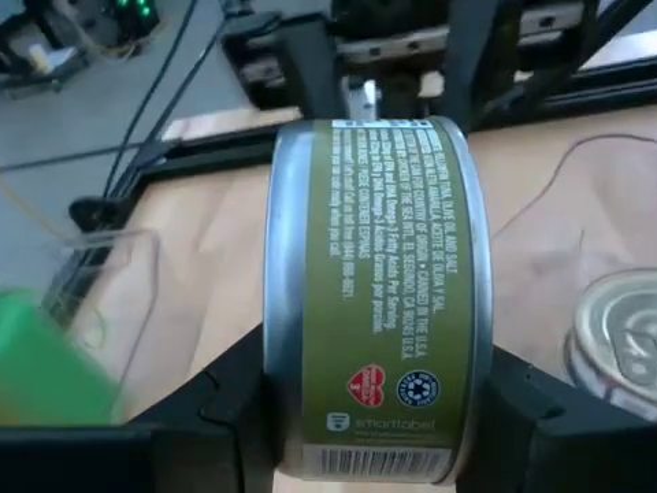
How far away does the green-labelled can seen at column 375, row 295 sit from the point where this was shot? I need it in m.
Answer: Roughly 0.073 m from the viewpoint.
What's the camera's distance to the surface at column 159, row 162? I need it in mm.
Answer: Maybe 629 mm.
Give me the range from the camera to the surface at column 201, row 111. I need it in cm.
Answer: Maybe 263.4 cm.
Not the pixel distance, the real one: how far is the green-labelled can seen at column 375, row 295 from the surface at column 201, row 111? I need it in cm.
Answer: My estimate is 279.6 cm.
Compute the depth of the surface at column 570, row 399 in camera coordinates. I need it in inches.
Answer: I'd say 2.5 in.
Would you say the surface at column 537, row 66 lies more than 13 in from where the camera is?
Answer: no
